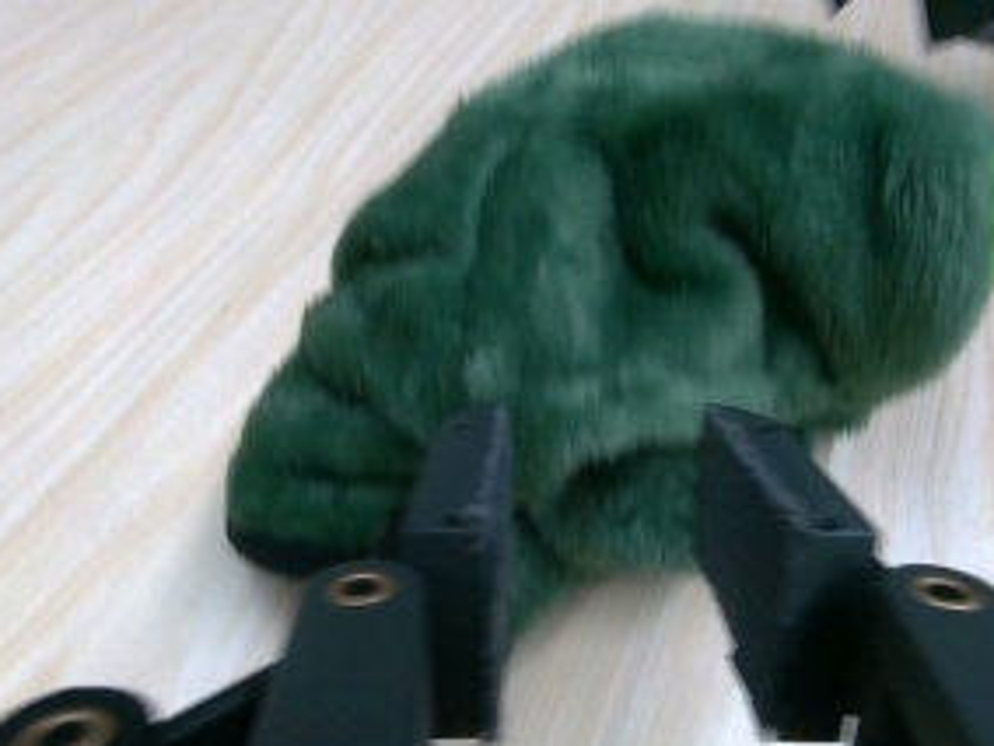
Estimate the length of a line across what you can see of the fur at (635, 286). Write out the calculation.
True size ≈ 16.0 cm
Edges: (270, 570), (909, 74)
Size in pixels = √((909 - 270)² + (570 - 74)²) = 809 px
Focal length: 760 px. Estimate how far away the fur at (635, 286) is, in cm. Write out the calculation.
Depth = focal length × true size / size in pixels = 760 × 16.0 / 809 = 15.0 cm
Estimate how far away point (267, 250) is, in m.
0.241
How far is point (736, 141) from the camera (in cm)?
13.2
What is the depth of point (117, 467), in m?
0.192
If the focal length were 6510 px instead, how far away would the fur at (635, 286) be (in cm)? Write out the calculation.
Depth = focal length × true size / size in pixels = 6510 × 16.0 / 809 = 128.8 cm
